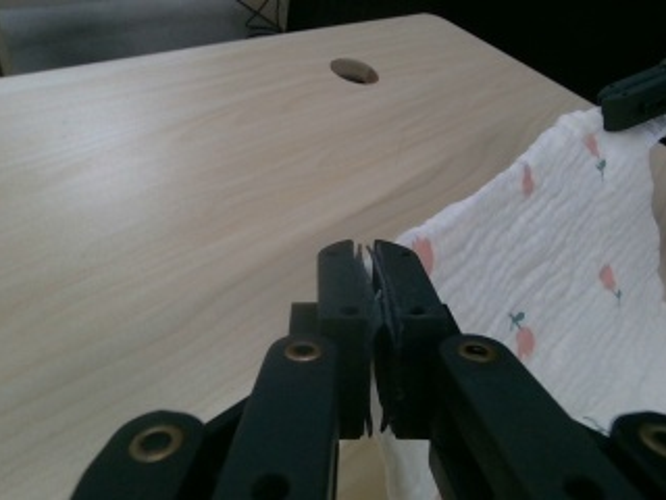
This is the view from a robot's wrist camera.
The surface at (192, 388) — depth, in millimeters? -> 196 mm
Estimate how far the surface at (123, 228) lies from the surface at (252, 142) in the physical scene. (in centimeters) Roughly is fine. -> 12 cm
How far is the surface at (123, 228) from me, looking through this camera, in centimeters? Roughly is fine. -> 25 cm
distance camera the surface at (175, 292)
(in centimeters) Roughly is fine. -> 23 cm
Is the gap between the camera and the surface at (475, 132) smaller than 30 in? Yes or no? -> yes
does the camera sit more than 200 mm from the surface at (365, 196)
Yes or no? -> yes
